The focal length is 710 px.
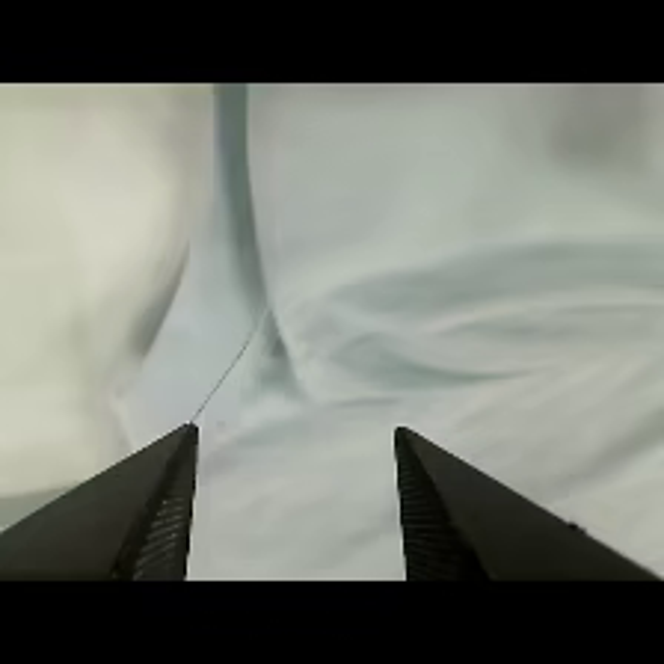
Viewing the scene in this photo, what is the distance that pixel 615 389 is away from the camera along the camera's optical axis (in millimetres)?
267

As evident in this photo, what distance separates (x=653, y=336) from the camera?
254 millimetres

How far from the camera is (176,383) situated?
0.211 meters

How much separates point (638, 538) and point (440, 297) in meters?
0.205

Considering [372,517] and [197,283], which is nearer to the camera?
[197,283]

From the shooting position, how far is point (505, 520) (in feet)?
0.262

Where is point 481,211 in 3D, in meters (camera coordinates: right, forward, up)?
(0.049, 0.202, 0.037)

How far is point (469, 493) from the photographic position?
0.087 meters

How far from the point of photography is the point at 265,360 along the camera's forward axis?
8.46 inches

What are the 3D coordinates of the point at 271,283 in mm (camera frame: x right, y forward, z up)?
(-11, 198, 17)

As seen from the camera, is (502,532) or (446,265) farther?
(446,265)

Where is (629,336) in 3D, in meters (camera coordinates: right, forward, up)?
(0.113, 0.250, 0.003)

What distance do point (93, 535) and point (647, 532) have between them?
0.334 metres

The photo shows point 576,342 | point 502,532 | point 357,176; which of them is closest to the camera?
point 502,532

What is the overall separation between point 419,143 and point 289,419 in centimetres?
9.7

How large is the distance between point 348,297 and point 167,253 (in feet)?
0.180

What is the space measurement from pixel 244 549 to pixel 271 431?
0.206ft

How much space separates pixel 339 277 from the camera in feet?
0.667

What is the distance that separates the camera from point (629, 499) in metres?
0.320

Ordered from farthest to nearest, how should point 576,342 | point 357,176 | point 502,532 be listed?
point 576,342, point 357,176, point 502,532

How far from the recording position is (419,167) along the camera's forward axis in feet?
0.619

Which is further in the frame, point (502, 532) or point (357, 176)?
point (357, 176)
